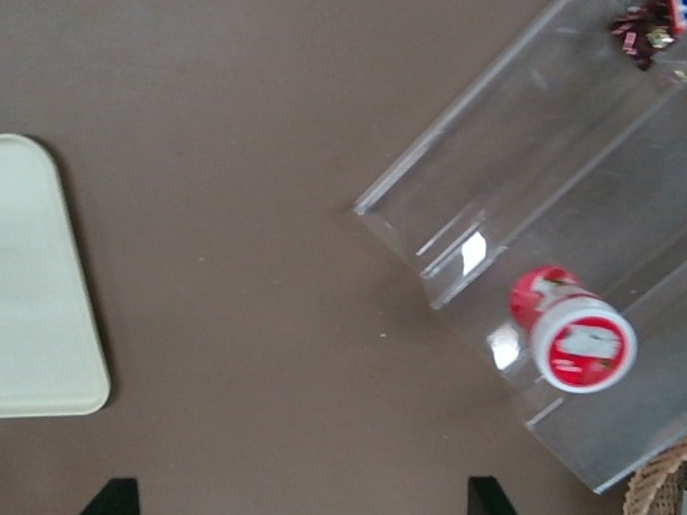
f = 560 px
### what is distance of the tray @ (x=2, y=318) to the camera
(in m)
0.520 metres or so.

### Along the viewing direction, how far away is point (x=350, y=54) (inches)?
That's 17.3 inches.

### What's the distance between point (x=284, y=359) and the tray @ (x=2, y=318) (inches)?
My estimate is 10.6 inches.

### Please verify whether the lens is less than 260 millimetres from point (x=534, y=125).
No.

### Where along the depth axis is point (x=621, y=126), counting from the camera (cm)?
Somewhere near 44.2 centimetres.

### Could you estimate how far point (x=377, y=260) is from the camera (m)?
Its depth is about 0.485 metres.

